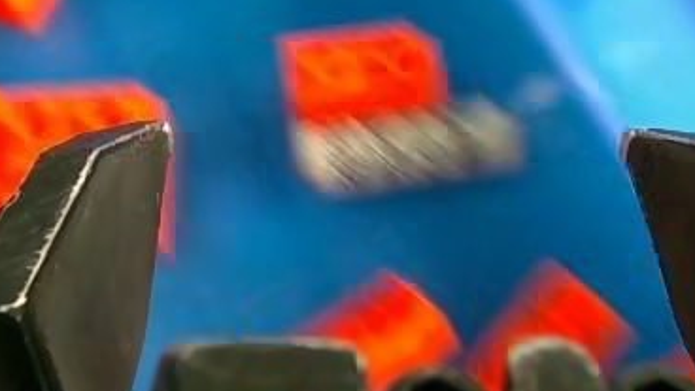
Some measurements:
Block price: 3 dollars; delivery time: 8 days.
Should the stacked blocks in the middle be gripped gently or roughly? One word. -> Gently
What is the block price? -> The block price is 3 dollars.
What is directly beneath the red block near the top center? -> A grey toy-like block
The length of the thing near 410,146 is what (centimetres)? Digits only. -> 5.3
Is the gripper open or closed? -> The gripper is open.
